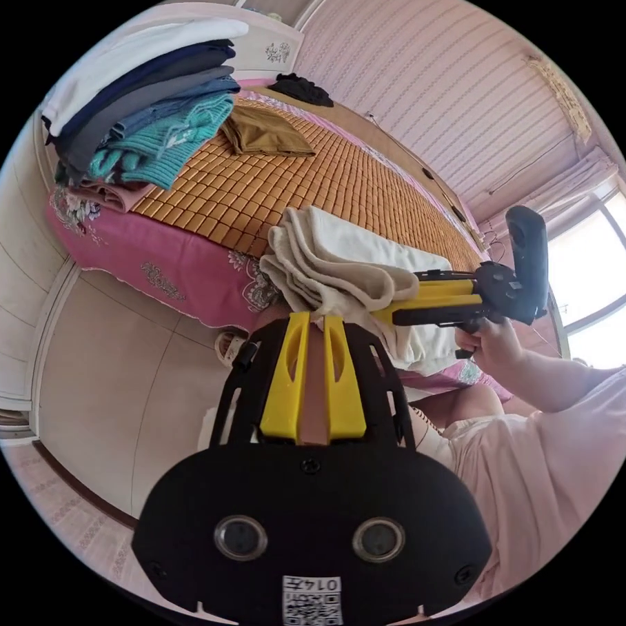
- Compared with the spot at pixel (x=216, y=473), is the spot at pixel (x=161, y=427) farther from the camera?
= Yes.
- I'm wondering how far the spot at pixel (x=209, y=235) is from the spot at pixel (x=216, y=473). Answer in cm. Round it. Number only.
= 33
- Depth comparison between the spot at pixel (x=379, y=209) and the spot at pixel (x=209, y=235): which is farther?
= spot at pixel (x=379, y=209)
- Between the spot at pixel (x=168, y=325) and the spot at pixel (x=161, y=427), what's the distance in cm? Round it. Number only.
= 39
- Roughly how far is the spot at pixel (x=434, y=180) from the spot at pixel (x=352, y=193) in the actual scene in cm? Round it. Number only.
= 139
